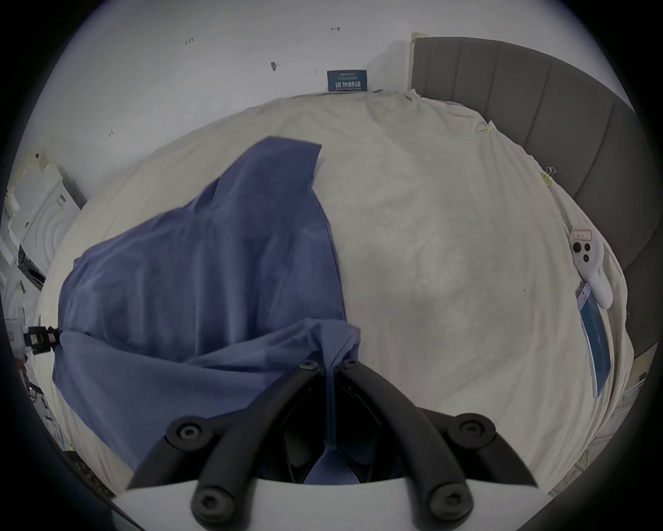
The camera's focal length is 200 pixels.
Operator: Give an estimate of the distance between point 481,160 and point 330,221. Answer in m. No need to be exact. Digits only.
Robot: 0.26
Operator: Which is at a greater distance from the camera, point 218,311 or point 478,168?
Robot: point 478,168
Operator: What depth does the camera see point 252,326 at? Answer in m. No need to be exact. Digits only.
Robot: 0.13
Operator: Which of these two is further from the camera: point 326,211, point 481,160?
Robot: point 481,160
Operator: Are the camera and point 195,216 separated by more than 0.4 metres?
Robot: No
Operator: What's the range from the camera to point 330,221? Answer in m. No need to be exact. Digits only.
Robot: 0.17
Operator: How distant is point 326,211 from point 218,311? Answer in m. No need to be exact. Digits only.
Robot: 0.13
